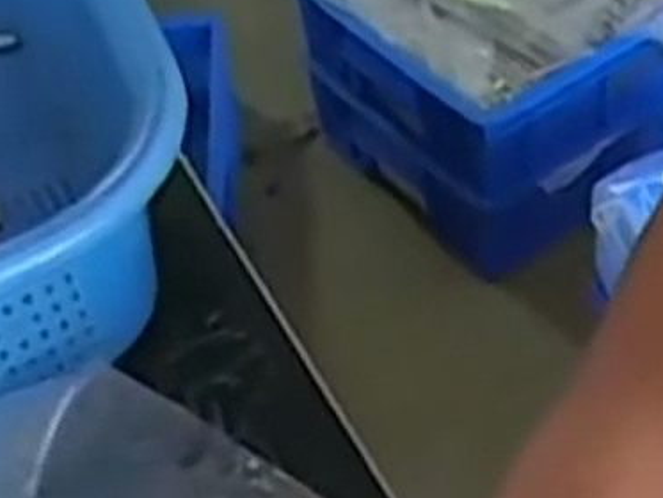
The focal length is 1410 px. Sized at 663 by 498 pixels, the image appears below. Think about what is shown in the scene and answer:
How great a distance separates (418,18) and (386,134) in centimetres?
13.2

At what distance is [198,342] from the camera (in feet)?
1.250

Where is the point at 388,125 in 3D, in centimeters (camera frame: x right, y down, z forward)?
(5.7, -12.4, 143.4)

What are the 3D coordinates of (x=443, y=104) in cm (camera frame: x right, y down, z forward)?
(10.2, -13.3, 129.4)

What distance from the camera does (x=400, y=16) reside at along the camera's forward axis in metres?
1.388

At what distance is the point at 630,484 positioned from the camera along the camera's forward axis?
0.884 feet

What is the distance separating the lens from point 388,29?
4.524 ft

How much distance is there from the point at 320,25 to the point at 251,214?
23.0cm

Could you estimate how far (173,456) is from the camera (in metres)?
0.335

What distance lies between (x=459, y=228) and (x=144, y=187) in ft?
3.668

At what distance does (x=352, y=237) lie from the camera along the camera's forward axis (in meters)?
1.522

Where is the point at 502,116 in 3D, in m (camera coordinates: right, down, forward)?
(0.152, -0.119, 1.260)

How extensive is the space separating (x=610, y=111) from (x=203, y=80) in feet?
1.662

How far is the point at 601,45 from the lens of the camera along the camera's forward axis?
4.247 feet

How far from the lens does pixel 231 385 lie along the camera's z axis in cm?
37.2

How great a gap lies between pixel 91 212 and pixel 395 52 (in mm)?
1083

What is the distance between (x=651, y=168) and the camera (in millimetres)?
1015
